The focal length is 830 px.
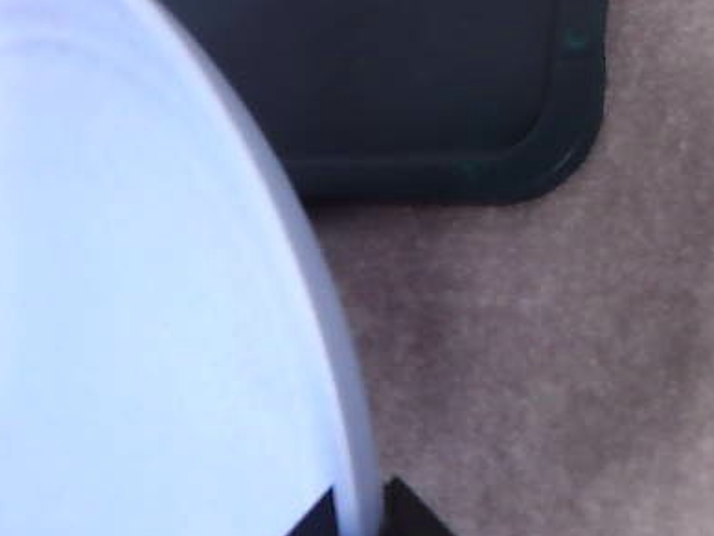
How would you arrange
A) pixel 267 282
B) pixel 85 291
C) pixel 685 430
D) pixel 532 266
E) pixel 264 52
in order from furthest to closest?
1. pixel 264 52
2. pixel 532 266
3. pixel 685 430
4. pixel 85 291
5. pixel 267 282

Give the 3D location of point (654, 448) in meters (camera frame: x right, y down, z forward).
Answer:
(0.069, 0.042, 0.190)

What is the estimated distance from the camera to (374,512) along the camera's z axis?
3.88 inches

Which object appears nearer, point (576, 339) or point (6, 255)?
point (6, 255)

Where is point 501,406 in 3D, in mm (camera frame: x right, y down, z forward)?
(37, 35, 209)

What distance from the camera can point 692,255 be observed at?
19.4 cm

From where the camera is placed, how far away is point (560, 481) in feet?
0.652

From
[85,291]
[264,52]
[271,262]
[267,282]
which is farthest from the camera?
[264,52]

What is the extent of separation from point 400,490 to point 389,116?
0.136 metres

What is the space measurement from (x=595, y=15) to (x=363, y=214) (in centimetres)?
7.9

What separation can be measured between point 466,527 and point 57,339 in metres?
0.108

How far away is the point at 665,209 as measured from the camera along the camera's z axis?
0.199m

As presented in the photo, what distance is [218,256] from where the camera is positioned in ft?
0.442

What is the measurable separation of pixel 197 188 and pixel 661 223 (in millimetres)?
118

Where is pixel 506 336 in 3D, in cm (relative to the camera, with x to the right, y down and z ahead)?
(3.8, 1.7, 21.1)

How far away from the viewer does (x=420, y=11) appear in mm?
234

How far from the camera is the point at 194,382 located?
0.146 m

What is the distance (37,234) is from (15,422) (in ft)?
0.152

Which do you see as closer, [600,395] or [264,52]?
[600,395]

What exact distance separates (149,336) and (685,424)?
0.395 feet

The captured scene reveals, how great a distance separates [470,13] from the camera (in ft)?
0.743

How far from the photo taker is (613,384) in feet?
0.646

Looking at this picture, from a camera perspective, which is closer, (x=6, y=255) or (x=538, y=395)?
(x=6, y=255)
